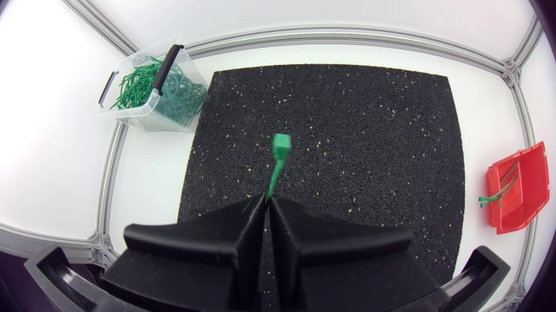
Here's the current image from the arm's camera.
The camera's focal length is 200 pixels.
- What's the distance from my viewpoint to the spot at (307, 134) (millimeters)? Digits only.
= 365
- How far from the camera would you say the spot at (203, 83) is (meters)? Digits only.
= 0.465
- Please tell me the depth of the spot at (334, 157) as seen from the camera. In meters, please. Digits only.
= 0.339
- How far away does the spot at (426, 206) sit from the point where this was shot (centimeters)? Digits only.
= 25.9
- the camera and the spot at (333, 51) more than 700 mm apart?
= No.
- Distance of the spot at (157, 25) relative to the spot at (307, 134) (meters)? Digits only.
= 0.566
